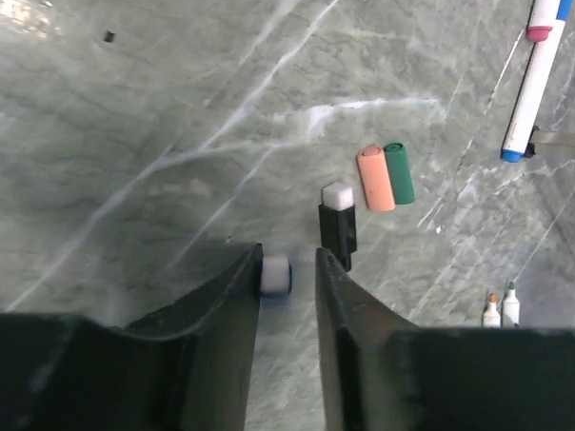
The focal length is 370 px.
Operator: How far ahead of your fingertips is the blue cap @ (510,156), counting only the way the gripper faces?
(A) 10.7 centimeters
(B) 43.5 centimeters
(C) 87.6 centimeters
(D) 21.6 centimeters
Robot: (A)
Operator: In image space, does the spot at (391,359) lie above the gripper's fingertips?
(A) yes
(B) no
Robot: (B)
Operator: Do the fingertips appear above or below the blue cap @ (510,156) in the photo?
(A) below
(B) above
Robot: (A)
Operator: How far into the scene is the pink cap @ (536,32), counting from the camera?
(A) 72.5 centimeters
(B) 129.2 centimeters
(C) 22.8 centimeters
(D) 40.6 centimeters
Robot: (C)
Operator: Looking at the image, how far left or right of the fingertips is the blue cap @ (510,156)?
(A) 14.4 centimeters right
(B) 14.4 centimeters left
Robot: (A)
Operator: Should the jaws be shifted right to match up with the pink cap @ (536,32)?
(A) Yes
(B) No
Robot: (A)
